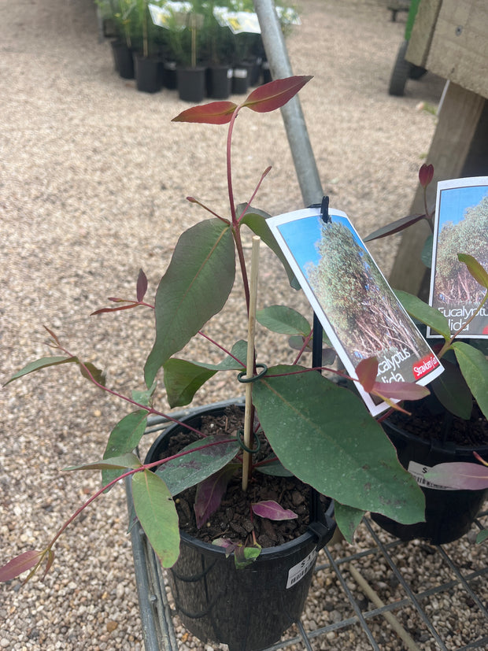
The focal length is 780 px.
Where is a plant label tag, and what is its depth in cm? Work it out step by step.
Position in the image: (353, 300)
Edge pixels: (293, 212), (408, 382)
Span in the image = √((408 − 293)² + (382 − 212)²) = 205 px
Real span ≈ 13.2 cm
Distance = focal length × real span ÷ span in the image = 780 × 13.2 ÷ 205 = 50.2 cm
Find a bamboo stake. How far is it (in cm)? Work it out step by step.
Position in the image: (249, 360)
Edge pixels: (245, 488), (254, 235)
Span in the image = √((254 − 245)² + (488 − 235)²) = 253 px
Real span ≈ 16.6 cm
Distance = focal length × real span ÷ span in the image = 780 × 16.6 ÷ 253 = 51.2 cm
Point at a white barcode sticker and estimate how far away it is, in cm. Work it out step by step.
Position in the image: (421, 478)
Edge pixels: (408, 464), (454, 490)
Span in the image = √((454 − 408)² + (490 − 464)²) = 53 px
Real span ≈ 4.4 cm
Distance = focal length × real span ÷ span in the image = 780 × 4.4 ÷ 53 = 64.8 cm
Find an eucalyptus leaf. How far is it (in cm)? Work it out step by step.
Position in the image: (334, 443)
Edge pixels: (260, 379), (419, 520)
Span in the image = √((419 − 260)² + (520 − 379)²) = 213 px
Real span ≈ 13.4 cm
Distance = focal length × real span ÷ span in the image = 780 × 13.4 ÷ 213 = 49.1 cm
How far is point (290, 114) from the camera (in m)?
0.731
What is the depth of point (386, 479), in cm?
47.6
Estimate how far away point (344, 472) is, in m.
0.481
